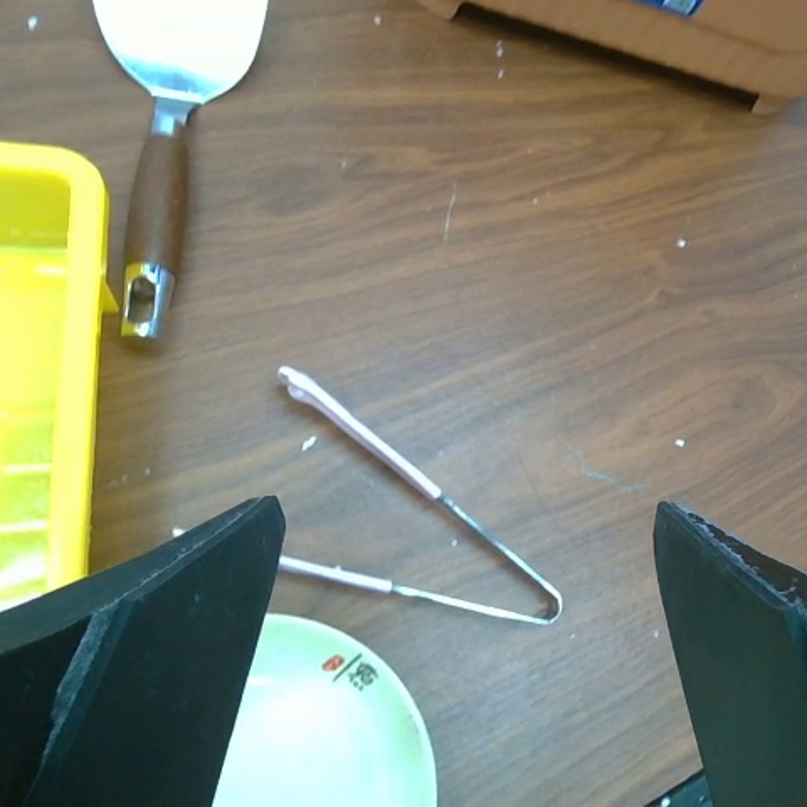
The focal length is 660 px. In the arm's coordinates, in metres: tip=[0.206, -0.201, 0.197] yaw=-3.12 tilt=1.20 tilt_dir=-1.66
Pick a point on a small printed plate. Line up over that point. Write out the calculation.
Small printed plate: pixel (328, 732)
Where the gripper would land: (375, 582)
Error right in the picture ≈ -0.016 m
Error up in the picture ≈ -0.064 m
Picture right, in the arm's axes = (cos(yaw), sin(yaw)) = (cos(-3.12), sin(-3.12)) = (-1.000, -0.022)
Picture up, in the arm's axes = (-sin(yaw), cos(yaw)) = (0.022, -1.000)
Move = error right × picture right + error up × picture up = -0.016 × (-1.000, -0.022) + (-0.064) × (0.022, -1.000) = (0.015, 0.064) m
Goal = tip + move = (0.206, -0.201) + (0.015, 0.064) = (0.221, -0.137) m
Distance to move = √(0.015² + 0.064²) = 0.066 m
Lined up before moving (within 0.02 m)? 0.066 ≥ 0.02, so no
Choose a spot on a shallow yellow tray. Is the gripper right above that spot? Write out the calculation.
Shallow yellow tray: pixel (29, 202)
Where the gripper would land: (375, 582)
Error right in the picture ≈ -0.164 m
Error up in the picture ≈ 0.153 m
Picture right, in the arm's axes = (cos(yaw), sin(yaw)) = (cos(-3.12), sin(-3.12)) = (-1.000, -0.022)
Picture up, in the arm's axes = (-sin(yaw), cos(yaw)) = (0.022, -1.000)
Move = error right × picture right + error up × picture up = -0.164 × (-1.000, -0.022) + 0.153 × (0.022, -1.000) = (0.167, -0.149) m
Goal = tip + move = (0.206, -0.201) + (0.167, -0.149) = (0.373, -0.350) m
Distance to move = √(0.167² + (-0.149)²) = 0.224 m
Lined up (within 0.02 m)? 0.224 ≥ 0.02, so no
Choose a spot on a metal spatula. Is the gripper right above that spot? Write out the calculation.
Metal spatula: pixel (185, 49)
Where the gripper would land: (375, 582)
Error right in the picture ≈ -0.124 m
Error up in the picture ≈ 0.280 m
Picture right, in the arm's axes = (cos(yaw), sin(yaw)) = (cos(-3.12), sin(-3.12)) = (-1.000, -0.022)
Picture up, in the arm's axes = (-sin(yaw), cos(yaw)) = (0.022, -1.000)
Move = error right × picture right + error up × picture up = -0.124 × (-1.000, -0.022) + 0.280 × (0.022, -1.000) = (0.130, -0.277) m
Goal = tip + move = (0.206, -0.201) + (0.130, -0.277) = (0.336, -0.478) m
Distance to move = √(0.130² + (-0.277)²) = 0.306 m
Lined up (within 0.02 m)? 0.306 ≥ 0.02, so no
